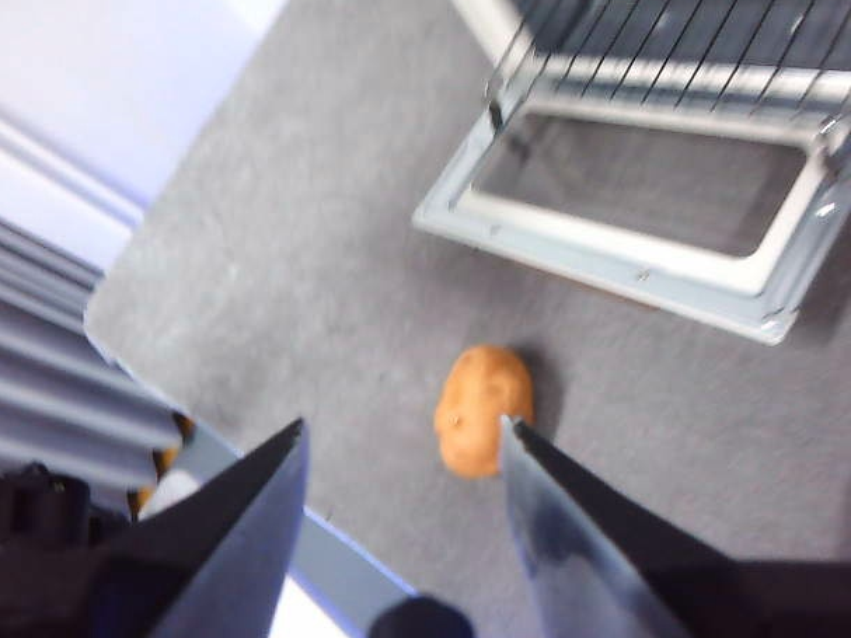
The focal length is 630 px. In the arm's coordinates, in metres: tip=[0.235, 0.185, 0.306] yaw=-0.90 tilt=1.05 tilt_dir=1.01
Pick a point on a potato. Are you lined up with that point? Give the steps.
Potato: at (485, 411)
Going straight down, the gripper lands at: (680, 622)
Offset right in the image ~ -0.082 m
Offset up in the image ~ 0.120 m
Image right, in the arm's axes = (cos(yaw), sin(yaw)) = (cos(-0.90), sin(-0.90)) = (0.622, -0.783)
Image up, in the arm's axes = (-sin(yaw), cos(yaw)) = (0.783, 0.622)
Move = offset right * image right + offset up * image up = -0.082 * (0.622, -0.783) + 0.120 * (0.783, 0.622) = (0.043, 0.139) m
New position = tip + move = (0.235, 0.185) + (0.043, 0.139) = (0.278, 0.324) m
Length of the move = sqrt(0.043**2 + 0.139**2) = 0.145 m
Lined up (within 0.02 m)? 0.145 >= 0.02, so no
